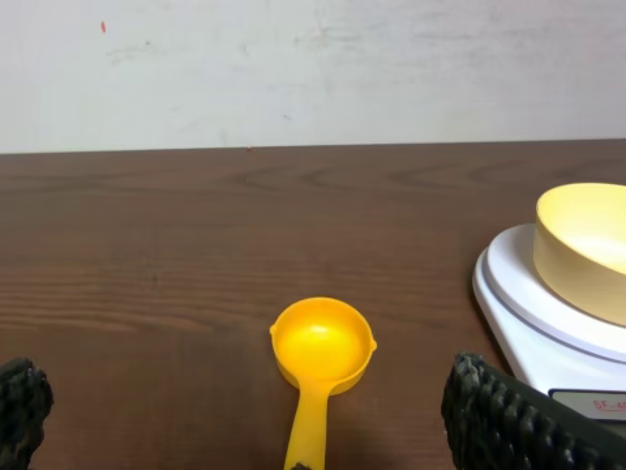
Q1. I need to center on the white scale @ <540, 310>. Shift left or right?
[1] left
[2] right
A1. 2

Q2. How far ahead of your fingertips is the yellow scoop @ <321, 357>, counting only the way the gripper faces?
[1] 11.4 inches
[2] 43.2 inches
[3] 22.2 inches
[4] 5.8 inches
A2. 4

Q3. What lateral correction lines the TCP up with the pale yellow bowl @ <608, 248>?
[1] right: 10.4 inches
[2] left: 10.4 inches
A3. 1

Q4. How far off is the white scale @ <540, 310> from whoever took this picture?
[1] 22.6 inches
[2] 10.8 inches
A4. 2

Q5. How far forward must the end effector still travel before its fingertips draw even with the pale yellow bowl @ <608, 248>?
[1] 3.6 inches
[2] 8.1 inches
[3] 2.4 inches
[4] 5.4 inches
A5. 2

Q6. The yellow scoop @ <321, 357>, relative to the gripper: left side or right side?
[1] right
[2] left
A6. 1

